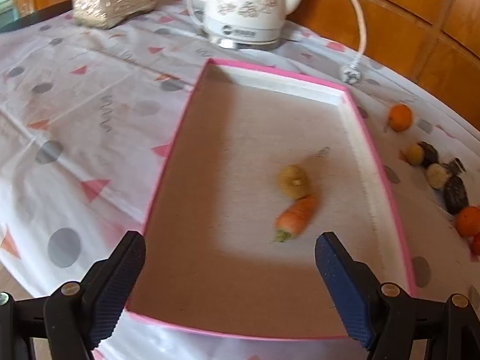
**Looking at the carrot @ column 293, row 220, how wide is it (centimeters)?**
Approximately 2.0 cm.

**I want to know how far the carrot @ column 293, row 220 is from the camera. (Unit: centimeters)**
Approximately 18.2 cm.

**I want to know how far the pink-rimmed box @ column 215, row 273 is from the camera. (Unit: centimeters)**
Approximately 16.6 cm.

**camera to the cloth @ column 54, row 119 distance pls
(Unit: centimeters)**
Approximately 24.6 cm.

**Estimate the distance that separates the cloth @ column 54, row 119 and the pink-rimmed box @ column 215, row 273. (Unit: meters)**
Approximately 0.234 m.

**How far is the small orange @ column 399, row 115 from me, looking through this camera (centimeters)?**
Approximately 32.1 cm.

